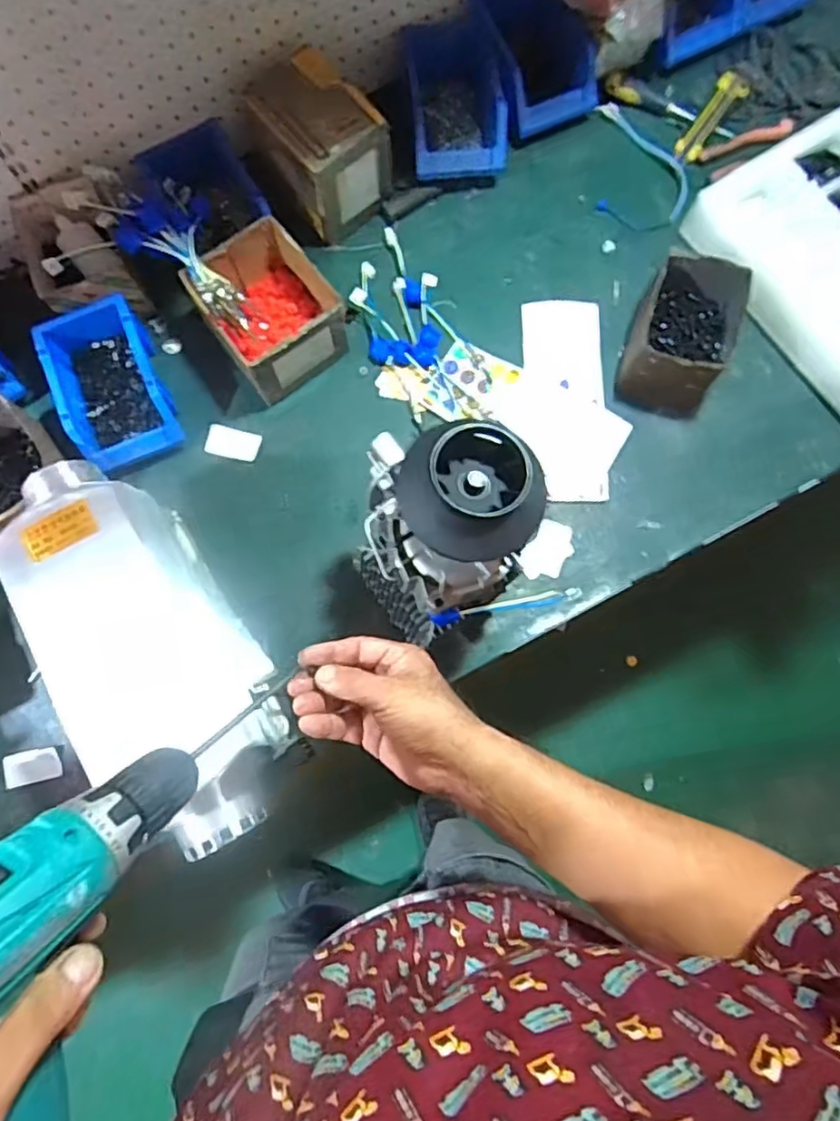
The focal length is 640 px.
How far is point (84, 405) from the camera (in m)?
0.73
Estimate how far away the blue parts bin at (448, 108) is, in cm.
82.6
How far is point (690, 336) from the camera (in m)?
0.70
